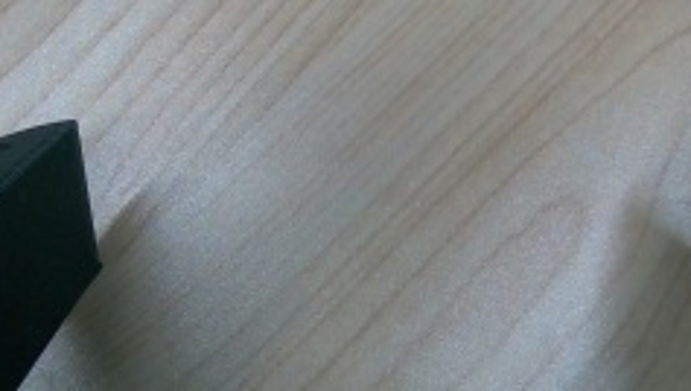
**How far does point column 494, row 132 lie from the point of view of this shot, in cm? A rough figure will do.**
11 centimetres

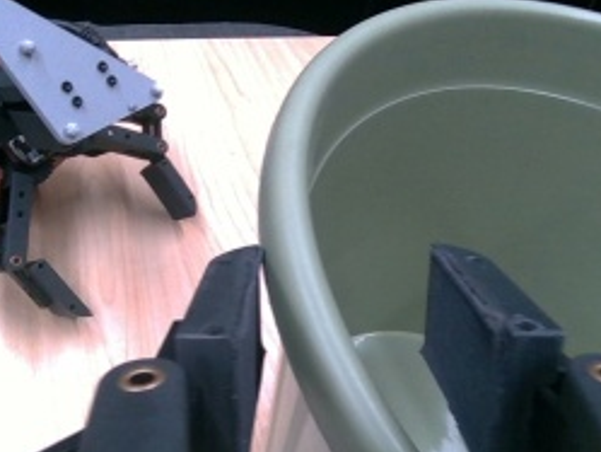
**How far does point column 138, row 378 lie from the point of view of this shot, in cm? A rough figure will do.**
6 centimetres

